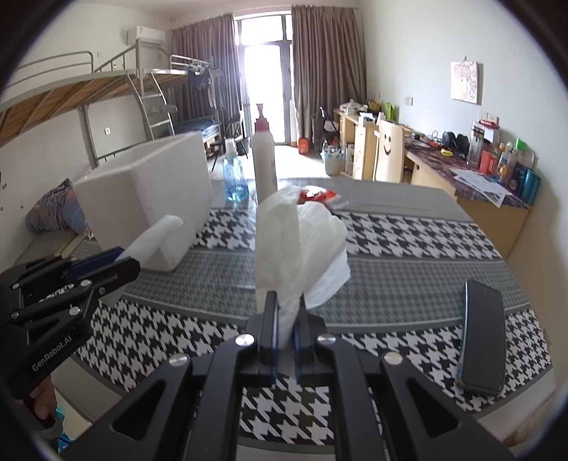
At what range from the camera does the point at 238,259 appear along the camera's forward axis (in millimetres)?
301

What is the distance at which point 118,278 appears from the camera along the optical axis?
0.11 m

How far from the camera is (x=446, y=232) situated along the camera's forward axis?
33.0cm

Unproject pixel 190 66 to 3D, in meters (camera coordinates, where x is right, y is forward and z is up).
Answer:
(-1.220, 1.939, 2.288)

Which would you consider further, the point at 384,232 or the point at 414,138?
the point at 414,138

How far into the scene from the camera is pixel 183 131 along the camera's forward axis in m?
2.82

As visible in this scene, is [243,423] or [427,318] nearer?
[243,423]

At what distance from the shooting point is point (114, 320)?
0.21 metres

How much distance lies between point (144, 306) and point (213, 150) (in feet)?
11.48

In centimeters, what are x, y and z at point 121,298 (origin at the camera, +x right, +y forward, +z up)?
(-23.6, 24.1, -8.2)

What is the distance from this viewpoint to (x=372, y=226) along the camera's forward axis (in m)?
0.35

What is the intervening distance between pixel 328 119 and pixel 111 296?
131.95 inches

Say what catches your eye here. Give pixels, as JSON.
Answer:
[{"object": "crumpled white tissue", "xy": [298, 240]}]

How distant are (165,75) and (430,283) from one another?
2.82m

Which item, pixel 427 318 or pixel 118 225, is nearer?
pixel 427 318

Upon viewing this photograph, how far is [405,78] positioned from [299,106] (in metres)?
1.97

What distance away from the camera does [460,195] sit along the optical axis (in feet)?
1.60

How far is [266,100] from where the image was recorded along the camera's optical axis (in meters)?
3.19
